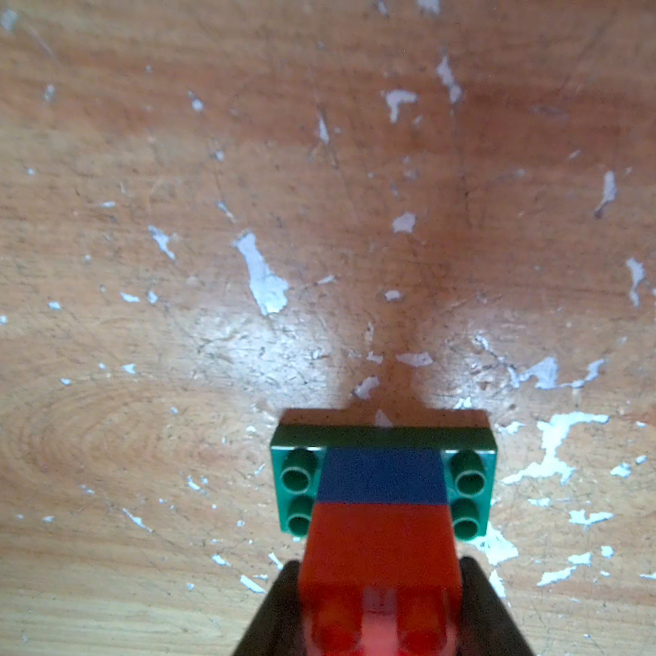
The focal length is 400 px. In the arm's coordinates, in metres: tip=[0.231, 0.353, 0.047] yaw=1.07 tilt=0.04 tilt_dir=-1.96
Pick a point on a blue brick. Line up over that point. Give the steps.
Blue brick: pixel (381, 476)
Spot straight below the gripper: (382, 580)
Gap right in the image ≈ -0.002 m
Gap up in the image ≈ 0.016 m
Image right, in the arm's axes = (cos(yaw), sin(yaw)) = (cos(1.07), sin(1.07)) = (0.480, 0.877)
Image up, in the arm's axes = (-sin(yaw), cos(yaw)) = (-0.877, 0.480)
Move = gap right × image right + gap up × image up = -0.002 × (0.480, 0.877) + 0.016 × (-0.877, 0.480) = (-0.015, 0.006) m
Target = tip + move = (0.231, 0.353) + (-0.015, 0.006) = (0.216, 0.359) m
Length of the move = √((-0.015)² + 0.006²) = 0.016 m
Lined up already (within 0.02 m)? 0.016 < 0.02, so yes
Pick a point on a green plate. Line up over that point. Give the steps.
Green plate: pixel (296, 482)
Spot straight below the gripper: (382, 580)
Gap right in the image ≈ -0.026 m
Gap up in the image ≈ 0.006 m
Image right, in the arm's axes = (cos(yaw), sin(yaw)) = (cos(1.07), sin(1.07)) = (0.480, 0.877)
Image up, in the arm's axes = (-sin(yaw), cos(yaw)) = (-0.877, 0.480)
Move = gap right × image right + gap up × image up = -0.026 × (0.480, 0.877) + 0.006 × (-0.877, 0.480) = (-0.018, -0.020) m
Target = tip + move = (0.231, 0.353) + (-0.018, -0.020) = (0.213, 0.333) m
Length of the move = √((-0.018)² + (-0.020)²) = 0.027 m
Lined up already (within 0.02 m)? 0.027 ≥ 0.02, so no
